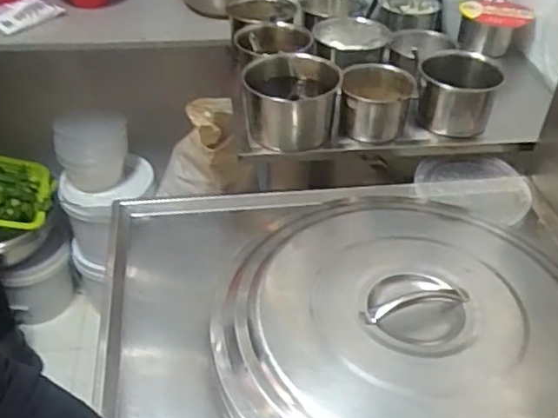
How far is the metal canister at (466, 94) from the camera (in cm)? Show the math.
Edge pixels: (460, 50), (460, 138)
Real size ≈ 14.8 cm
Size in pixels = 138 - 50 = 88 px
Focal length ≈ 640 px
Depth = focal length * real size / size in pixels = 640 * 14.8 / 88 = 107.6 cm
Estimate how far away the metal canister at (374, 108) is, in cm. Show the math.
Edge pixels: (378, 63), (378, 143)
Real size ≈ 13.1 cm
Size in pixels = 143 - 63 = 80 px
Depth = focal length * real size / size in pixels = 640 * 13.1 / 80 = 104.8 cm
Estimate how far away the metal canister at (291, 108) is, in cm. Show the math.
Edge pixels: (240, 84), (340, 84)
Real size ≈ 16.0 cm
Size in pixels = 340 - 240 = 100 px
Depth = focal length * real size / size in pixels = 640 * 16.0 / 100 = 102.4 cm
